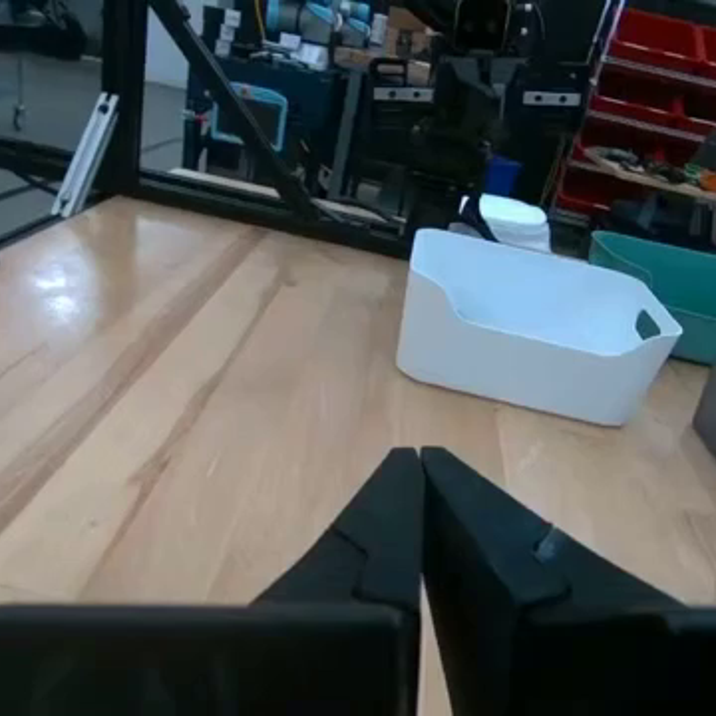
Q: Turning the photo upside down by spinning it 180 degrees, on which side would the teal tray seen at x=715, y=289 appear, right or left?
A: Left.
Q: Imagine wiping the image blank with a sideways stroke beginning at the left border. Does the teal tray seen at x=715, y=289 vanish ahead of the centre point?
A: No.
